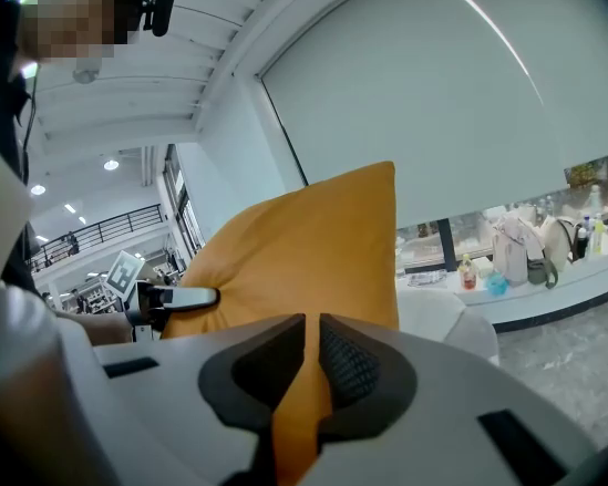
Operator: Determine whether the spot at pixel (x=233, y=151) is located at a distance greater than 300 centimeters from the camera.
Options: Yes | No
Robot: No
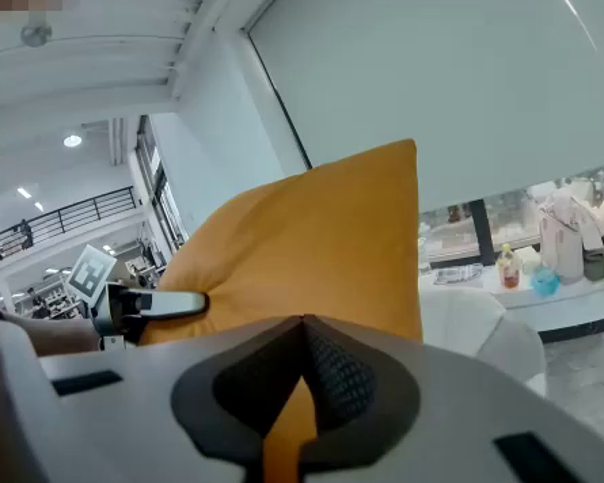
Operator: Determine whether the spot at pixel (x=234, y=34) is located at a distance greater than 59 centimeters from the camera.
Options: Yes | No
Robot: Yes
